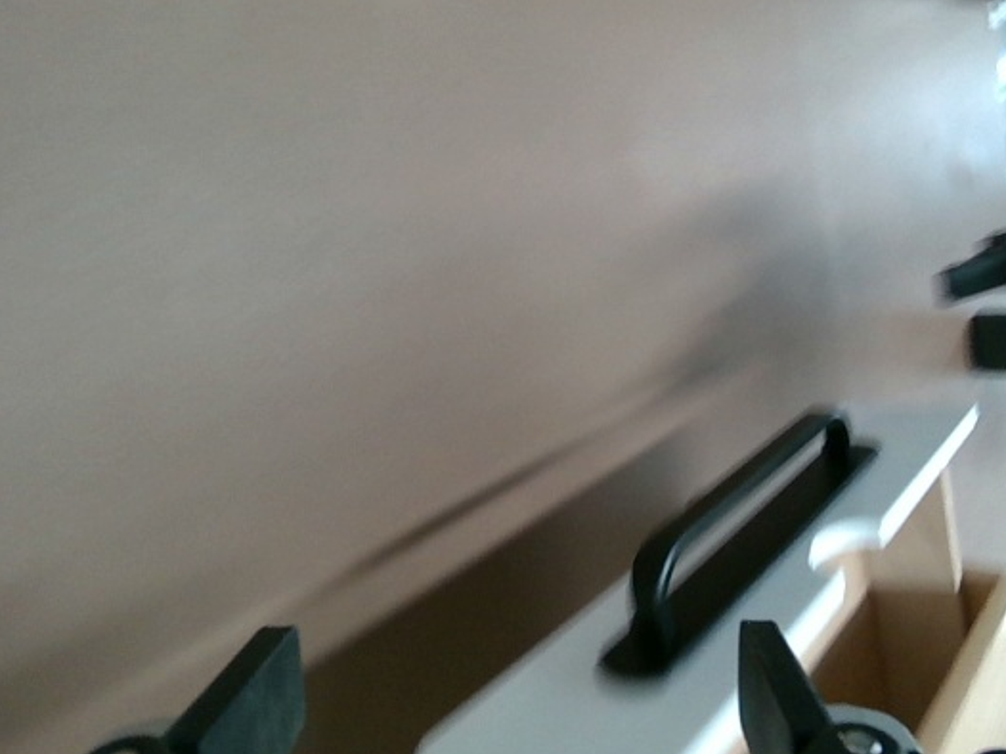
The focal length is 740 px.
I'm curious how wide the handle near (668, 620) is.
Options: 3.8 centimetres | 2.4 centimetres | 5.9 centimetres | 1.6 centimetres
3.8 centimetres
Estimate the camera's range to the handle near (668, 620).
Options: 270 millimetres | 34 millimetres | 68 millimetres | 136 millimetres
270 millimetres
